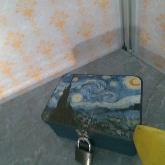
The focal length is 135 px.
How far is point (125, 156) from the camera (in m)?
0.234
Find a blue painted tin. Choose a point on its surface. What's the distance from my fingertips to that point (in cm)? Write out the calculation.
Where the fingertips would meet: at (66, 131), depth ≈ 9.3 cm
Blue painted tin: at (96, 103), depth ≈ 24.3 cm
Forward = object depth - fingertip depth = 24.3 - 9.3 = 15.0 cm
Right of the fingertips ≈ 5.4 cm
Down from the fingertips ≈ 0.4 cm
Total distance = √(forward² + right² + down²) = √(15.0² + 5.4² + 0.4²) = 15.9 cm
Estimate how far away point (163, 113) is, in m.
0.265
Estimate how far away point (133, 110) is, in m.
0.211
